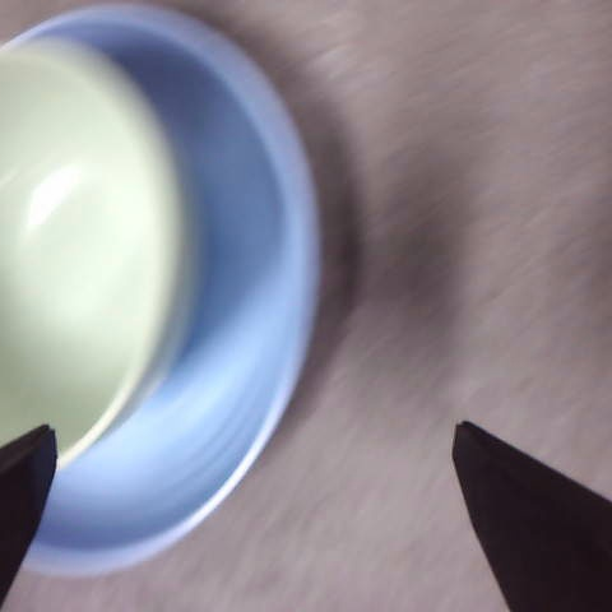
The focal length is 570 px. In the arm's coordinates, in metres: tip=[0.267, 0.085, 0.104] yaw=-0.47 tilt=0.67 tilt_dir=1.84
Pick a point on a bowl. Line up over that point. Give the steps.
Bowl: pixel (4, 255)
Where the gripper would land: (369, 416)
Offset right in the picture ≈ -0.149 m
Offset up in the picture ≈ 0.061 m
Picture right, in the arm's axes = (cos(yaw), sin(yaw)) = (cos(-0.47), sin(-0.47)) = (0.892, -0.453)
Picture up, in the arm's axes = (-sin(yaw), cos(yaw)) = (0.453, 0.892)
Move = offset right × picture right + offset up × picture up = -0.149 × (0.892, -0.453) + 0.061 × (0.453, 0.892) = (-0.105, 0.122) m
New position = tip + move = (0.267, 0.085) + (-0.105, 0.122) = (0.162, 0.207) m
Distance to move = √((-0.105)² + 0.122²) = 0.161 m
Lined up before moving (within 0.02 m)? 0.161 ≥ 0.02, so no
